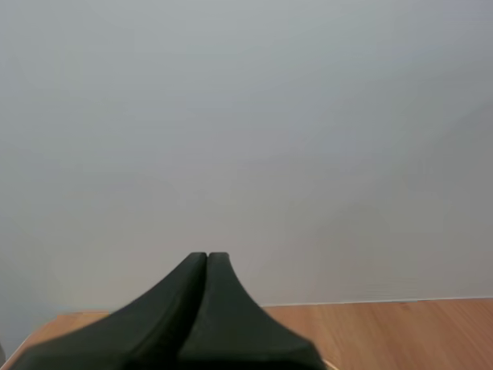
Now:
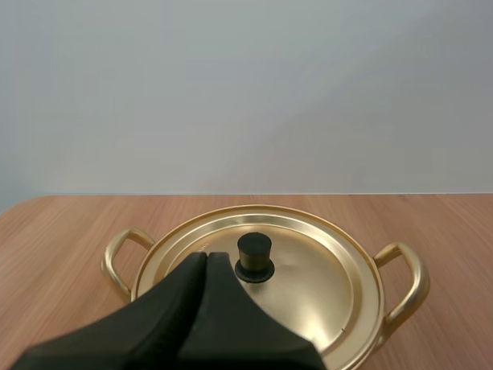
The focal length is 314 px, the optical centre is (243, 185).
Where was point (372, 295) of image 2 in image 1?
out of view
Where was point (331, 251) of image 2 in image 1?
out of view
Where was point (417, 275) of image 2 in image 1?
out of view
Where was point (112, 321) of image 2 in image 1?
on the gripper
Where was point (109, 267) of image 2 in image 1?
out of view
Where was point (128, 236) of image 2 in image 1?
out of view
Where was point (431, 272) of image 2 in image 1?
out of view
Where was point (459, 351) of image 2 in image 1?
out of view
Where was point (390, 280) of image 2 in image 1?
out of view
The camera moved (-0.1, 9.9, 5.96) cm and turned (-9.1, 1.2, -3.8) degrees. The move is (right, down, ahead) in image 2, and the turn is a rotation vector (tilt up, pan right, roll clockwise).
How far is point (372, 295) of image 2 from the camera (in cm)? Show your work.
Same point in image 1: out of view, so can't triangulate
Depth by eye ≈ 19.0 cm
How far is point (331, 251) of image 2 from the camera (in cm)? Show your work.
Same point in image 1: out of view, so can't triangulate
Depth by eye ≈ 23.3 cm
